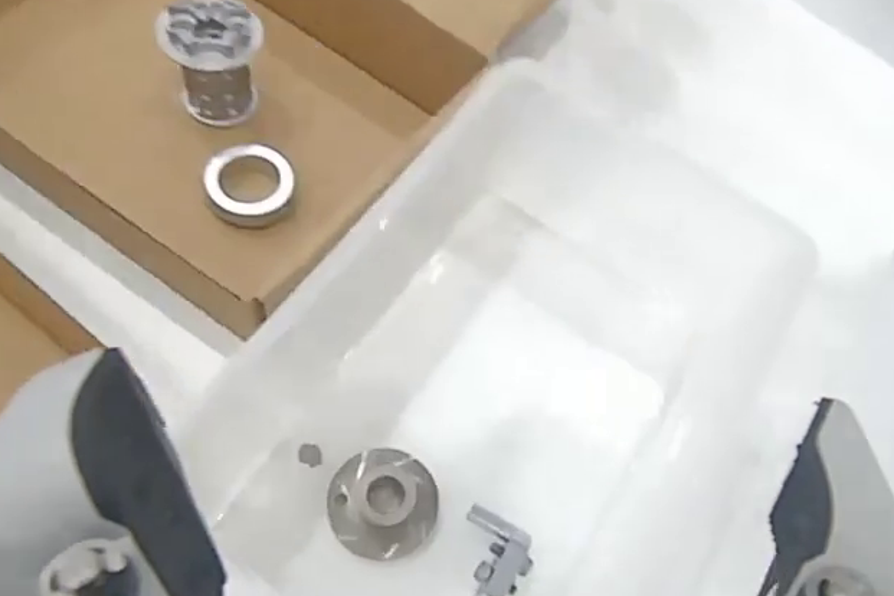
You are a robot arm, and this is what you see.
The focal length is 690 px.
The segment joining the flanged hub @ (382, 504) and the small bracket @ (501, 562) has a length of 2.6 inches.
Width-wise, the flanged hub @ (382, 504) comes in at 2.2 inches.
